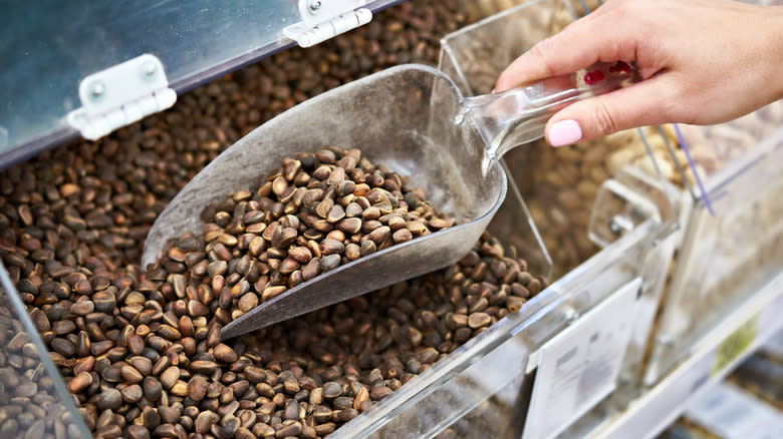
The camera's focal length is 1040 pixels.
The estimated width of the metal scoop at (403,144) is 10 centimetres.
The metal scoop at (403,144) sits 53 centimetres from the camera.
